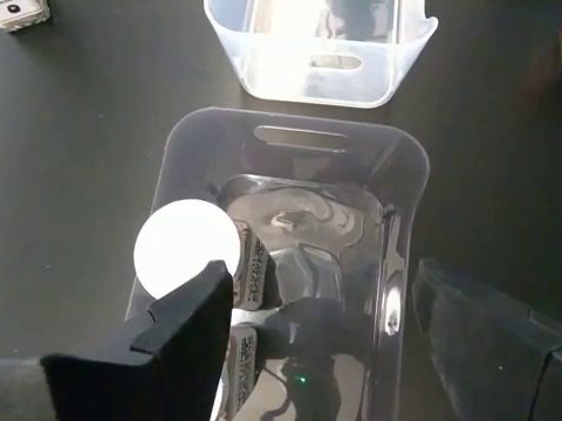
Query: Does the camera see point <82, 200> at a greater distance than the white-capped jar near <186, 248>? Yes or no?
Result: yes
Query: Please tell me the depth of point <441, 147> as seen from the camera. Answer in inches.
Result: approximately 11.7 inches
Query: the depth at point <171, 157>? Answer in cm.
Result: approximately 21.0 centimeters
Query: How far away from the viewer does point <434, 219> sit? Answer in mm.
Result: approximately 281 millimeters
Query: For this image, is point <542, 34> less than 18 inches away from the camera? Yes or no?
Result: yes
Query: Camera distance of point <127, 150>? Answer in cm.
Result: approximately 30.8 centimeters
